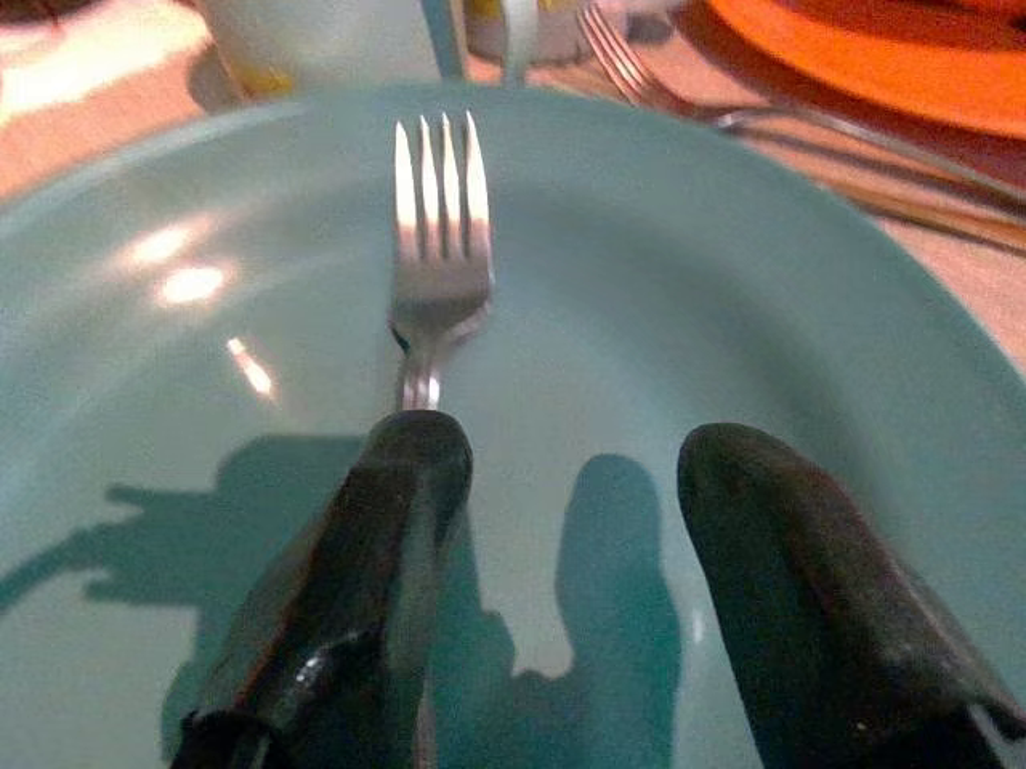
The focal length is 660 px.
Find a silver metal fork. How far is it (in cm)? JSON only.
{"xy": [443, 228], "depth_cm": 15.5}
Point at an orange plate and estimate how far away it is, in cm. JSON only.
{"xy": [949, 64], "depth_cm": 21.3}
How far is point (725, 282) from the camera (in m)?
0.14
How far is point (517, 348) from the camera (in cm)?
14.9
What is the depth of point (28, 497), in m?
0.13
